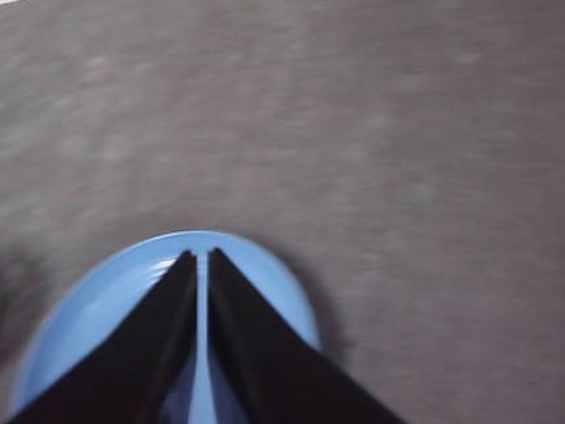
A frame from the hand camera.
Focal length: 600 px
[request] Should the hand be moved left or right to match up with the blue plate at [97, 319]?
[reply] left
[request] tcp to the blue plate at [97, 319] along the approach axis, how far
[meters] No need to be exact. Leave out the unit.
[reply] 0.24
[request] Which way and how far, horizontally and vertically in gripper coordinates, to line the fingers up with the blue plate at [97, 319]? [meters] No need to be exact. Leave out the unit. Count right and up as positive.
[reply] -0.07, -0.21
